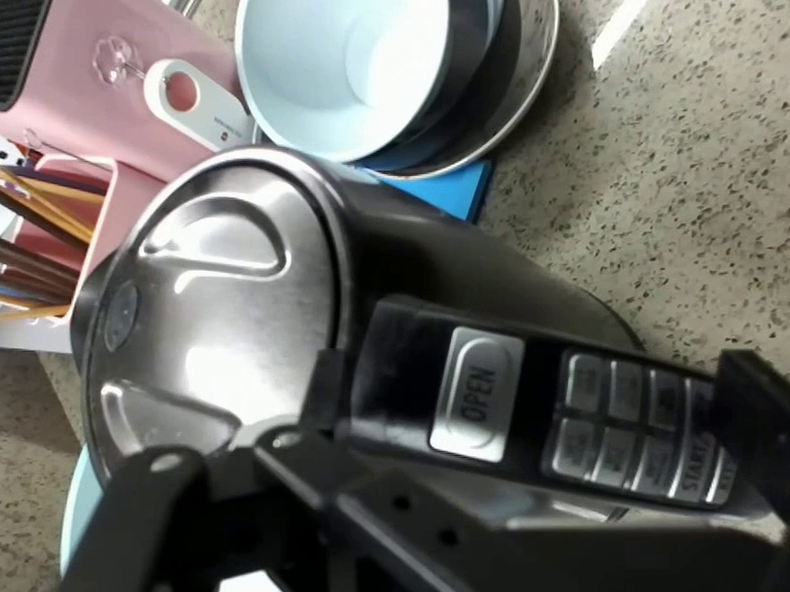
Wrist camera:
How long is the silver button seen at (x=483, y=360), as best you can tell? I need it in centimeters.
About 2.9 cm.

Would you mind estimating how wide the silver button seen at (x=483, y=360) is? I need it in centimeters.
About 1.7 cm.

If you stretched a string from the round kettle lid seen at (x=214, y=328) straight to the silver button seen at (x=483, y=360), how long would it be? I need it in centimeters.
About 7.9 cm.

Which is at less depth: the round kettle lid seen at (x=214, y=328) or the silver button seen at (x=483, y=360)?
The silver button.

